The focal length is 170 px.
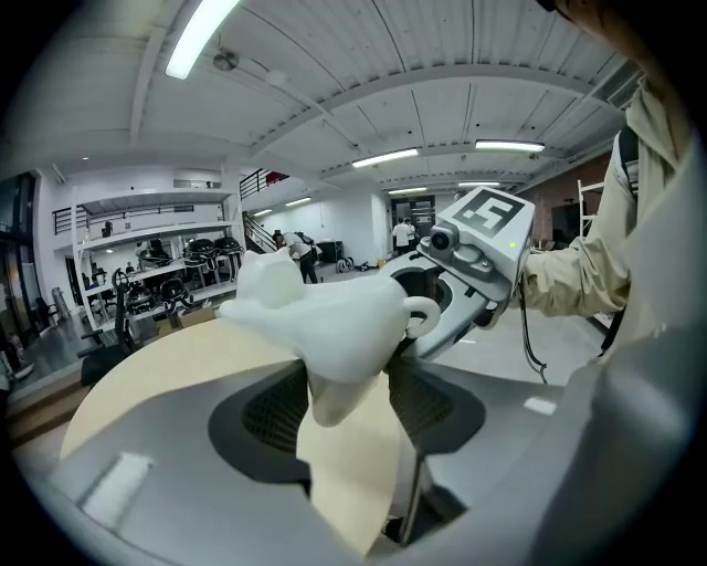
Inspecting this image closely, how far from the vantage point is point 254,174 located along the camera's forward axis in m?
5.45

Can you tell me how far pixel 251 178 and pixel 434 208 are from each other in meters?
7.50

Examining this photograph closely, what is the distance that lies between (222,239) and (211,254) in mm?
364

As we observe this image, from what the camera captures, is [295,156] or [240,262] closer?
[240,262]

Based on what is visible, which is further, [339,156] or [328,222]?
[328,222]

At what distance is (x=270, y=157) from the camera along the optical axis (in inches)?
106.13

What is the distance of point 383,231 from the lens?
19.617 ft

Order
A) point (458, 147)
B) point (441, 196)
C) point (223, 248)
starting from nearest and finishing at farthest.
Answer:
point (223, 248)
point (458, 147)
point (441, 196)

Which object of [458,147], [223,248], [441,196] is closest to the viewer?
[223,248]

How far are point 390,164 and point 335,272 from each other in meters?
3.60

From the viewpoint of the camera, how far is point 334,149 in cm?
293.2

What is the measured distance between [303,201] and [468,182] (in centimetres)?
587.9

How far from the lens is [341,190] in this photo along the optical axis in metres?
5.25

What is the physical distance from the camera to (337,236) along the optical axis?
5.75 metres

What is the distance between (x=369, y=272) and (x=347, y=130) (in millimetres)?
3828

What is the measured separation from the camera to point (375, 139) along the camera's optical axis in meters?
2.60

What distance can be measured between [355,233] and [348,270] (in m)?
1.25

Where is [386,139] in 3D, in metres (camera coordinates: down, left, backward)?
(-2.695, -0.667, -2.594)

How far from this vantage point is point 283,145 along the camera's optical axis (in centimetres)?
248.0

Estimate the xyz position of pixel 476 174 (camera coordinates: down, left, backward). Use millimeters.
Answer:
(-3395, -4000, -4023)

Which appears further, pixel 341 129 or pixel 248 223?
pixel 248 223

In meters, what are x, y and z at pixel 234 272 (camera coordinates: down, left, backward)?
(-0.101, 1.502, -1.891)

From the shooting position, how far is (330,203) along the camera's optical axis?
5.54 m
